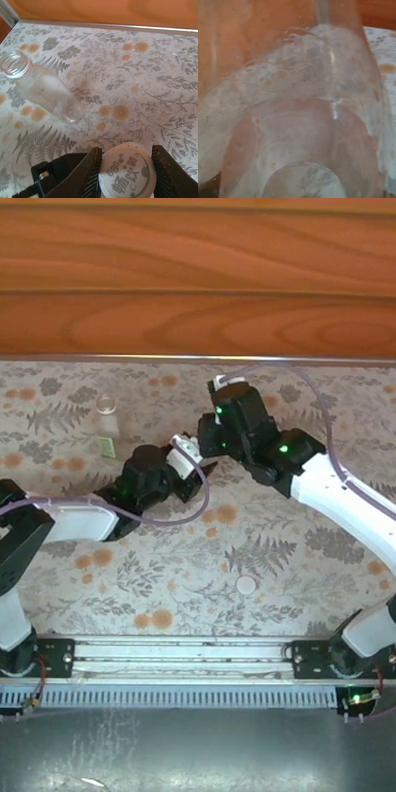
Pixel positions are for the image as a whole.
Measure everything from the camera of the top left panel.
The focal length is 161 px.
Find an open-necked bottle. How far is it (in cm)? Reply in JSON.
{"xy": [35, 84], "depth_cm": 25.3}
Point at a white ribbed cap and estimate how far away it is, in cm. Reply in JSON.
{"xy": [127, 173], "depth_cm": 7.4}
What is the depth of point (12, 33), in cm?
58.6
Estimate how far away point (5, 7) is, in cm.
60.8
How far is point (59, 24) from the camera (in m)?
0.567
